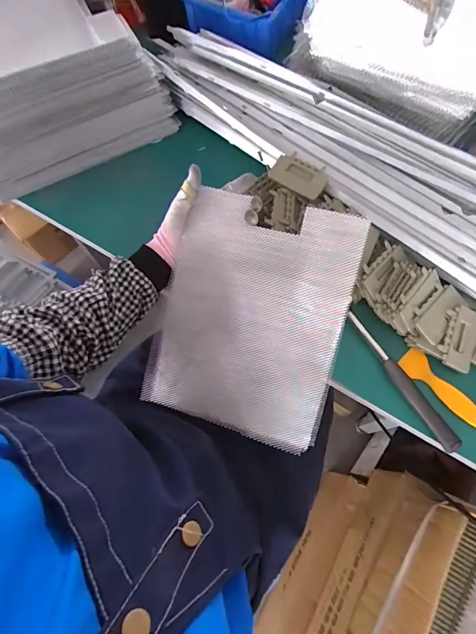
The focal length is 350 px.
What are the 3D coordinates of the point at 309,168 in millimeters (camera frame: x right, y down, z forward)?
(109, -226, 531)

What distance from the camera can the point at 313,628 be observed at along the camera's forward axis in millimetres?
721

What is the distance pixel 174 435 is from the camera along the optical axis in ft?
1.490

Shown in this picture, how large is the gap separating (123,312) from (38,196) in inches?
12.03

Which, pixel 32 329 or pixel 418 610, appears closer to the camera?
pixel 32 329

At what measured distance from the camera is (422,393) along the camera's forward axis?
48.0 cm

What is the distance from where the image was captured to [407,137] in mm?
527

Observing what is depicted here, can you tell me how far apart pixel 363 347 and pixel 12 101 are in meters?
0.602

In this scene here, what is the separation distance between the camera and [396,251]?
50.2 cm

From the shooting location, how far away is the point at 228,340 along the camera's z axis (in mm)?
523

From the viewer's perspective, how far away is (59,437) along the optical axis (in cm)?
27.5

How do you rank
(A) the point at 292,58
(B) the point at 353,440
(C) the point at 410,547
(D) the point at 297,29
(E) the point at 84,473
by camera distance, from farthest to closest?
(B) the point at 353,440
(A) the point at 292,58
(D) the point at 297,29
(C) the point at 410,547
(E) the point at 84,473

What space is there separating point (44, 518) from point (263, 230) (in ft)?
1.306

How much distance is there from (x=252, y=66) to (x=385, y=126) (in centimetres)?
26.4

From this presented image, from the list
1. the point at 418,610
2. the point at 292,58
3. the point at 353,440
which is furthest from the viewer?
the point at 353,440

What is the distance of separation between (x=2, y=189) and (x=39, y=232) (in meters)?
0.971

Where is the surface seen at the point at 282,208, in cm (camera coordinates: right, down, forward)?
(6.8, -16.3, 52.3)

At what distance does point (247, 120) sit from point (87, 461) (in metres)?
0.563

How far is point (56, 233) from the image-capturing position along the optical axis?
1.482 metres

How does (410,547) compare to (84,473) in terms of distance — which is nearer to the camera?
(84,473)

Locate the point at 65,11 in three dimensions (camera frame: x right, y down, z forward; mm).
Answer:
(-288, -513, 597)

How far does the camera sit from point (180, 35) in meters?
0.692

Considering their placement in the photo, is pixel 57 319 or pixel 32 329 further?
pixel 57 319
